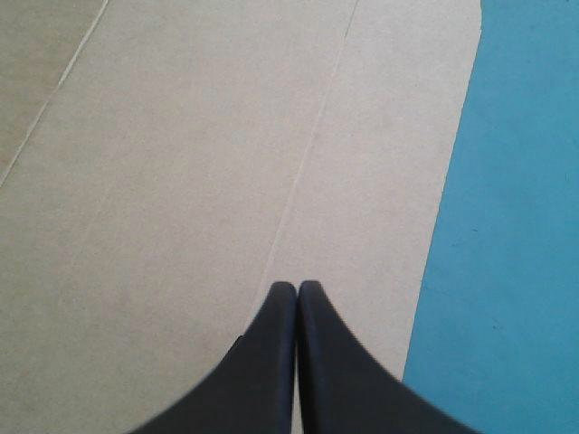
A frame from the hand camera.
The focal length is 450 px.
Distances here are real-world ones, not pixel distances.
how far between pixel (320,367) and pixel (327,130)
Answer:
26.0 centimeters
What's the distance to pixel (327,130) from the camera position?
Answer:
32.6 centimeters
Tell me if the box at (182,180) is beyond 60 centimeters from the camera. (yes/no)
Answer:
No
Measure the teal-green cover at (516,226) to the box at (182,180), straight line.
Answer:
23.3 centimeters
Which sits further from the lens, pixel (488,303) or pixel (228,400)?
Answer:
Pixel (488,303)
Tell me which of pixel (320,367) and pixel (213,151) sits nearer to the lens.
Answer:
Pixel (320,367)
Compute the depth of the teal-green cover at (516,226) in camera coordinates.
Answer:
31.1 centimeters
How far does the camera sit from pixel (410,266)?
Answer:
30.1 centimeters
